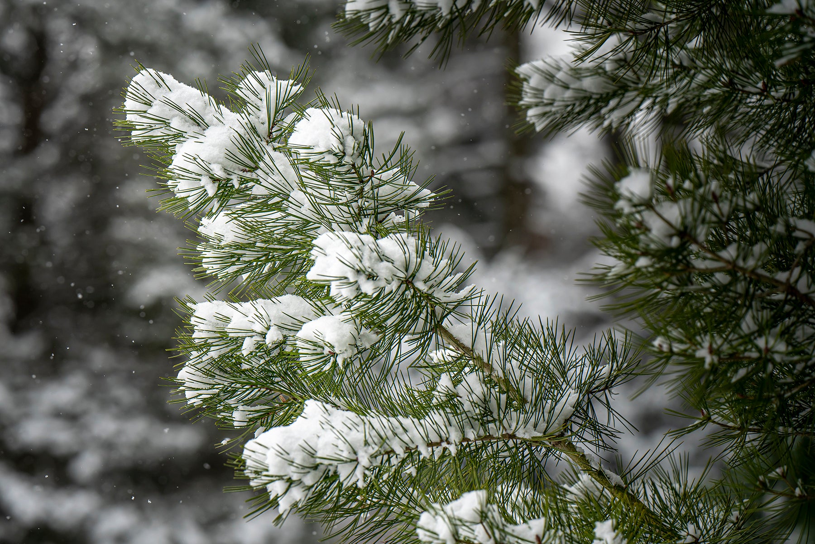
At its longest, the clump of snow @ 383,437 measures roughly 26.0 cm.
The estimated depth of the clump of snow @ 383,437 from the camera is 46.4 cm.
